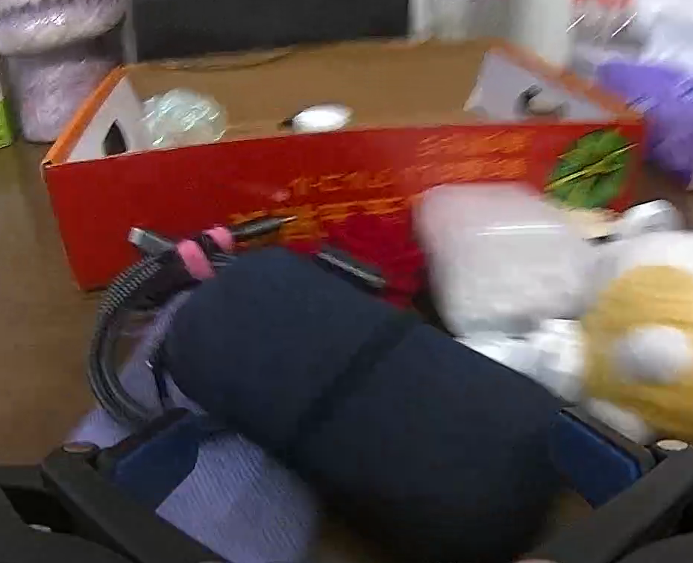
- Looking at this photo, is the spot at 157,459 farther from the camera than the spot at 303,546?
= no
- How far off is the spot at 359,475 from whoever took this picture? Give it in mm. Number only.
= 153
- what depth is the spot at 224,194 at
Give it in mm. Number only.
= 243
- Between the spot at 295,331 and the spot at 548,247, which is nearer the lens?
= spot at 295,331
- What's the z-distance of the spot at 622,321 from the camera? Give it in mm. Number only.
= 168
